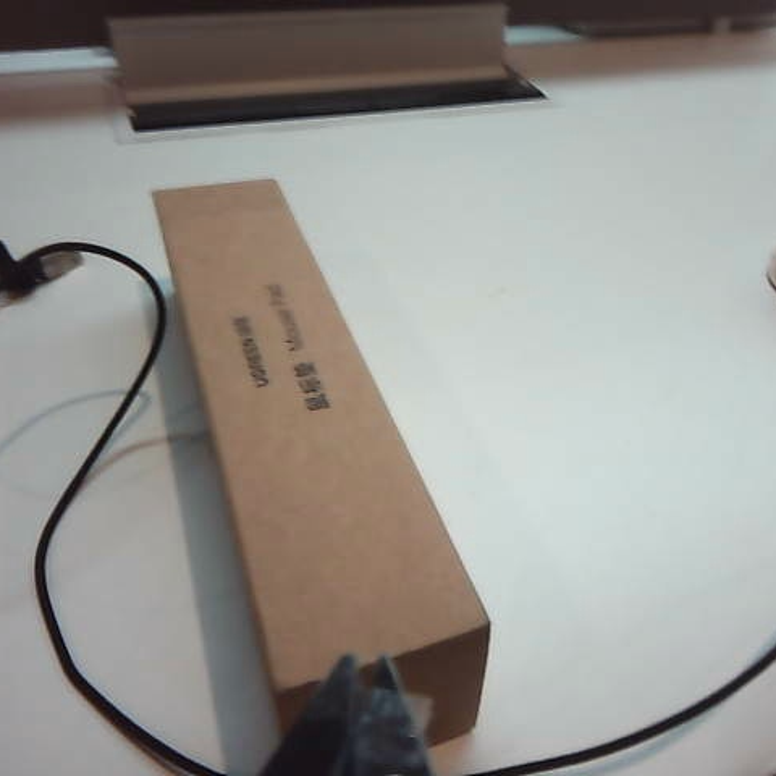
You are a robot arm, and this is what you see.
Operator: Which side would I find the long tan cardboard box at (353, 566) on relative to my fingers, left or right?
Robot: Left.
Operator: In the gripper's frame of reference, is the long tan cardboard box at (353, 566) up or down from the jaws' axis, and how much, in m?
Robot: 0.081 m down.
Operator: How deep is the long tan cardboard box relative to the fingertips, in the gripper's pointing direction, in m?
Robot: Roughly 0.109 m.
